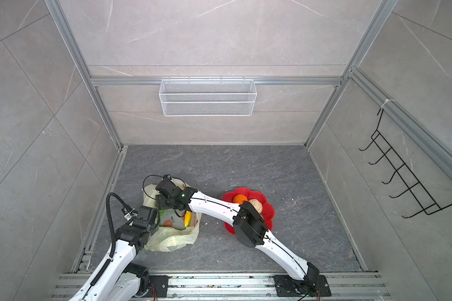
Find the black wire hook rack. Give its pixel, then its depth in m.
(429, 206), 0.593 m
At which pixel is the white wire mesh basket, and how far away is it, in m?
(176, 100), 0.952 m
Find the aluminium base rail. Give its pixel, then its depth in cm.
(181, 287), 76.3 cm
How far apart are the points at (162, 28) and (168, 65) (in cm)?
14.5
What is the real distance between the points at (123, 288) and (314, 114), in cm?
118.0
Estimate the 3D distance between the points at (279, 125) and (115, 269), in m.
1.046
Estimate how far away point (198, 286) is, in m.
0.764
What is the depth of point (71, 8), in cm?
72.9
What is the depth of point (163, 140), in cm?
123.9
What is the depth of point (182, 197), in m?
0.708
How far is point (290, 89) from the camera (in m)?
0.985
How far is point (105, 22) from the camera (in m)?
0.763
